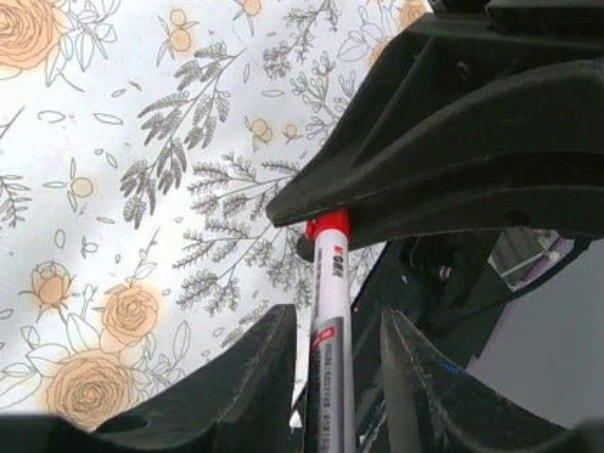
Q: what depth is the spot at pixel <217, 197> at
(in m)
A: 0.305m
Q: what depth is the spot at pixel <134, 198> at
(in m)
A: 0.281m
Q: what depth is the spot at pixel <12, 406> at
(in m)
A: 0.255m
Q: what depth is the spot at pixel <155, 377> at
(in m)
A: 0.289m
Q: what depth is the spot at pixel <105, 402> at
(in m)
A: 0.276m
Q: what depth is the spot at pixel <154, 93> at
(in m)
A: 0.286m
